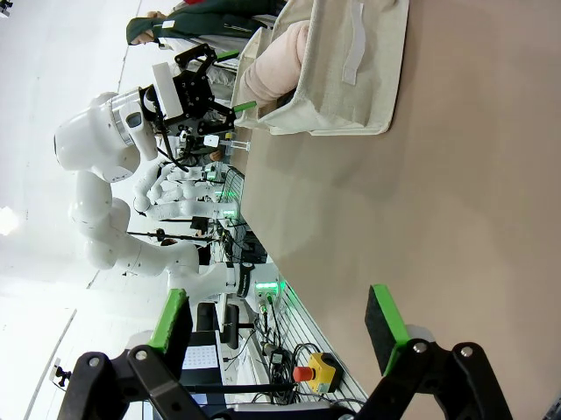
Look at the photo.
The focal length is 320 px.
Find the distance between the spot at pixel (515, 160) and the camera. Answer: Roughly 20.6 cm
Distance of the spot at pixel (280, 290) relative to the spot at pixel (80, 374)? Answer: Roughly 107.4 cm
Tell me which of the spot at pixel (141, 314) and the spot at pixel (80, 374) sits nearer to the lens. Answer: The spot at pixel (80, 374)
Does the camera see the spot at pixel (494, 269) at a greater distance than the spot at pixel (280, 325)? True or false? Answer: False
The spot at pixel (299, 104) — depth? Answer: Roughly 36.3 cm
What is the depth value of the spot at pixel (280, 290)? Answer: Roughly 112.6 cm
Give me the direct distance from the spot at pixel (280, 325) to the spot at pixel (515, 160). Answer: Roughly 102.4 cm
